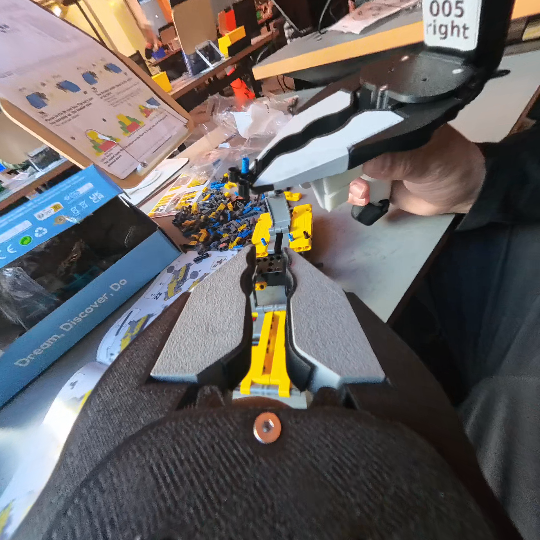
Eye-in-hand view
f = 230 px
Operator: Distance of the spot at (x=393, y=79) from the lens? Use a full sentence.
Robot: In this image, the depth of the spot at (x=393, y=79) is roughly 157 mm.
Operator: Which object, the spot at (x=358, y=121) or the spot at (x=511, y=29), has more distance to the camera? Use a full sentence.
Robot: As for the spot at (x=358, y=121) and the spot at (x=511, y=29), the farther away is the spot at (x=511, y=29).
Operator: Distance of the spot at (x=393, y=79) relative to the spot at (x=358, y=121)? Use a full sentence.
Robot: The vector from the spot at (x=358, y=121) to the spot at (x=393, y=79) has a length of 46 mm.
Operator: i need the depth for the spot at (x=252, y=120)
Use a full sentence.
Robot: From the lens, the spot at (x=252, y=120) is about 458 mm away.
Operator: Tell me the distance from the viewpoint to the spot at (x=72, y=213). Use a full sentence.
Robot: The camera sees the spot at (x=72, y=213) at a depth of 242 mm.
Operator: What is the distance between the camera and the spot at (x=66, y=381)? Use a full sentence.
Robot: From where the picture was taken, the spot at (x=66, y=381) is about 275 mm away.
